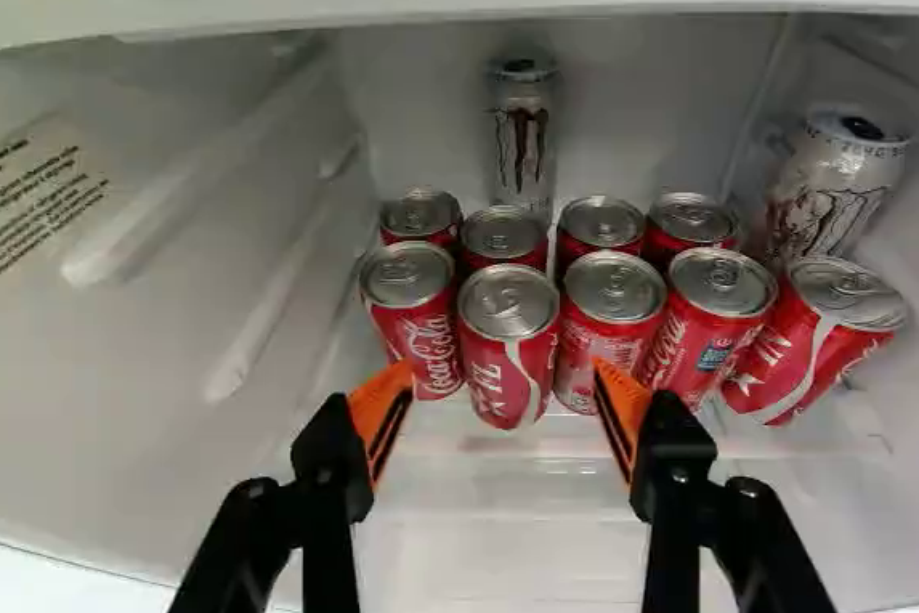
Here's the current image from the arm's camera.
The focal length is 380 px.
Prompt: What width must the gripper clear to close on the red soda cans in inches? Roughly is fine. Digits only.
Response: 2

